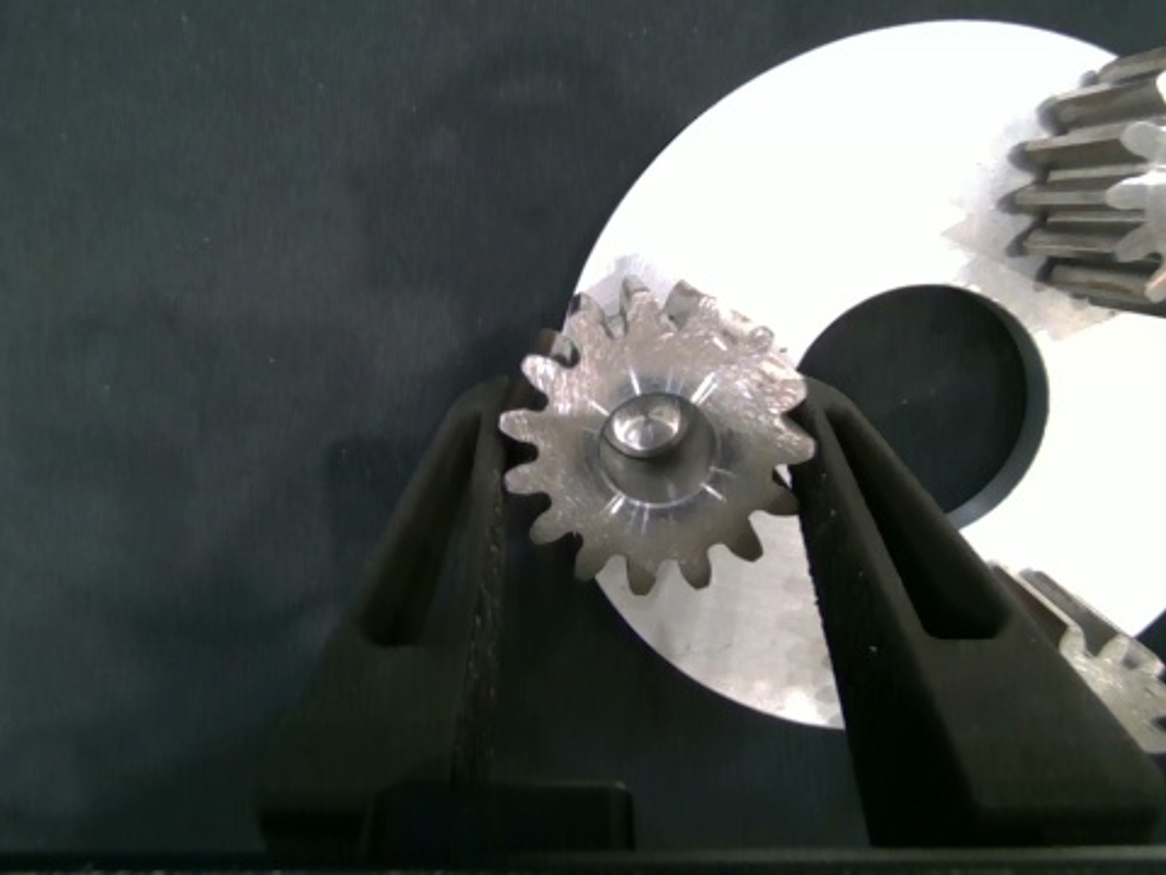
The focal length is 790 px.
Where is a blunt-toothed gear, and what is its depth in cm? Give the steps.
Position in the image: (661, 433)
Endpoints: (579, 535), (750, 323)
Size in pixels = sqrt((750 - 579)^2 + (535 - 323)^2) = 272 px
Real size ≈ 3.6 cm
Depth = focal length * real size / size in pixels = 790 * 3.6 / 272 = 10.5 cm
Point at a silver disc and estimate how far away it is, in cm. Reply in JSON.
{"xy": [812, 205], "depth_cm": 13.7}
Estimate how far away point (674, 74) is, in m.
0.14
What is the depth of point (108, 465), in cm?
16.3
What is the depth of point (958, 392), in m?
0.15
